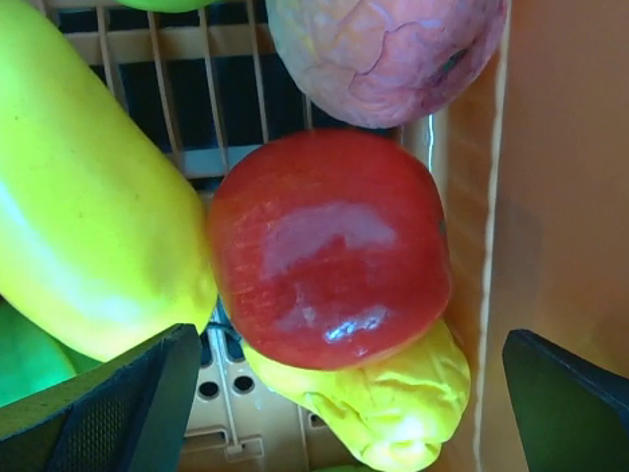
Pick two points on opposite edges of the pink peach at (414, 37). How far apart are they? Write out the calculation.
Physical span ≈ 6.3 cm
Opposite edges: (272, 37), (500, 37)
Span in pixels = 500 - 272 = 228 px
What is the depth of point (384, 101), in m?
0.142
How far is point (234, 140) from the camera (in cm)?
19.3
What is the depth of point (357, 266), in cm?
14.8
